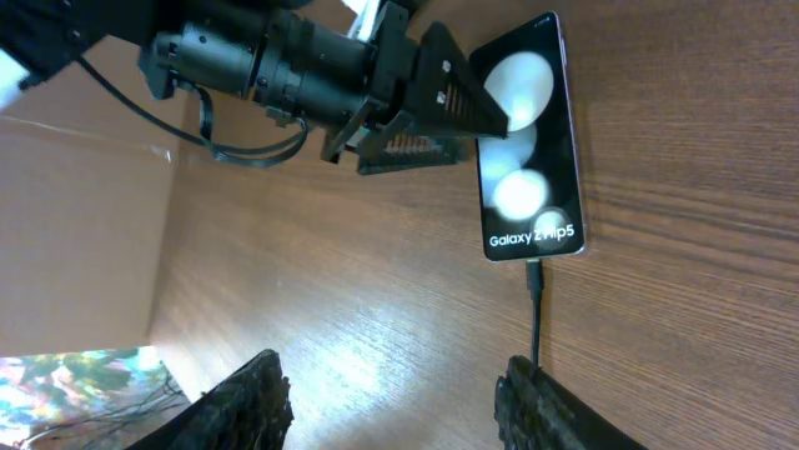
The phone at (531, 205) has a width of 6.9 cm.
